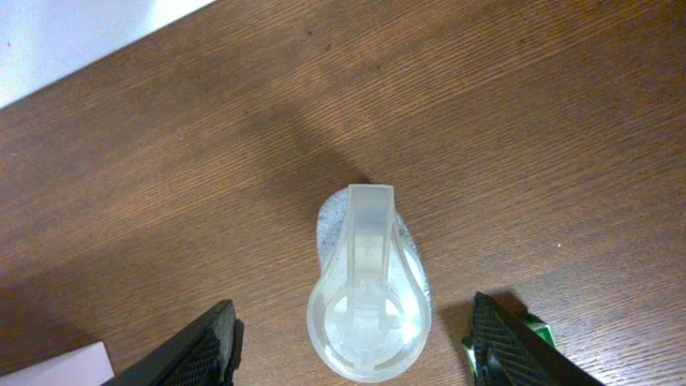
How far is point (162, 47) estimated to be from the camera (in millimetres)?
284

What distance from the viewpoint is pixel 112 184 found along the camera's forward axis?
0.290 metres

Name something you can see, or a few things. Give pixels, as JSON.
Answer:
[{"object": "clear-capped bottle", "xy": [369, 306]}]

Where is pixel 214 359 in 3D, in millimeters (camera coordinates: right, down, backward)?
(-29, 39, -80)

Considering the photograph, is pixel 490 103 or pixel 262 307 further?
pixel 262 307

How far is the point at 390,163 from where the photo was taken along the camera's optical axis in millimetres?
260

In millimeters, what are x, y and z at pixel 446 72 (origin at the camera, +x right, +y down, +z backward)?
(79, -88, -256)

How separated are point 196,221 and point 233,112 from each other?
0.304ft

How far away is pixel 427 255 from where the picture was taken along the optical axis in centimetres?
25.7

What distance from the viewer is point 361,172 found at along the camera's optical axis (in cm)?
26.3

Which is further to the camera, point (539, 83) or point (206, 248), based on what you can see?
point (206, 248)

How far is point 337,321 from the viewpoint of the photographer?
0.326 feet

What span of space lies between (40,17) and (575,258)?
18.31 inches

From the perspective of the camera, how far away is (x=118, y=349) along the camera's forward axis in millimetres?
289

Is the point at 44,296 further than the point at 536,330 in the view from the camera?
Yes

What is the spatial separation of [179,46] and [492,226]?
0.928ft

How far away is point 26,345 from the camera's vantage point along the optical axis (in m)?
0.300

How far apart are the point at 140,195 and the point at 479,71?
0.284m
